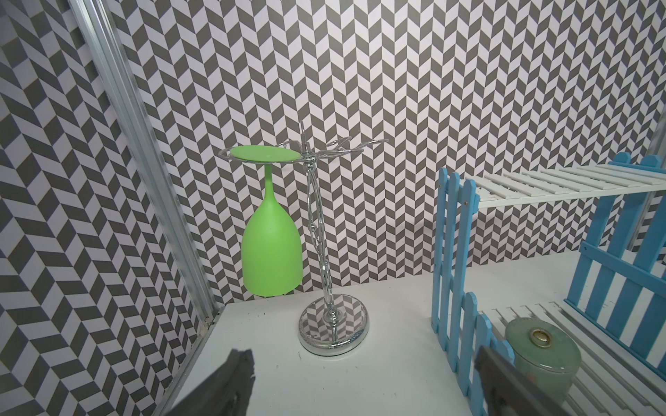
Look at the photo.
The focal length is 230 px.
* **left or right from the jaws to the small sage green canister at pixel x=541, y=346:** Right.
* **end effector advance needed to reach the small sage green canister at pixel x=541, y=346:** 14 centimetres.
